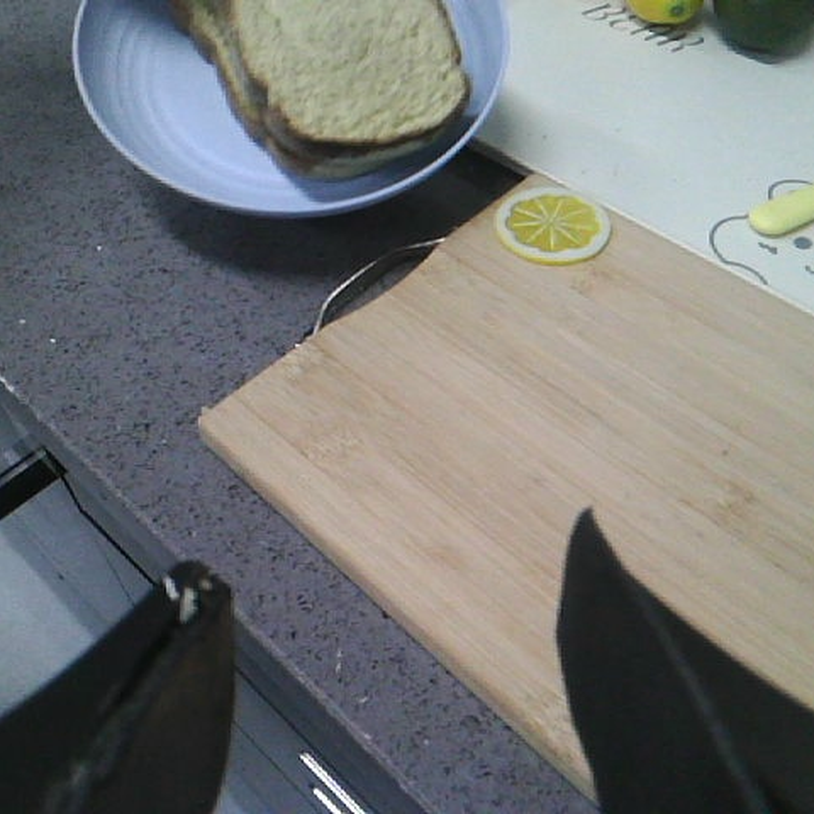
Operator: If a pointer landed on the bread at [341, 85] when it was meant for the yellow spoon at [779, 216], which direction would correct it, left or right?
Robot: right
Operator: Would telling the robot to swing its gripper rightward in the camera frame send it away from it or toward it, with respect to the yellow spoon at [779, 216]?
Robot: toward it
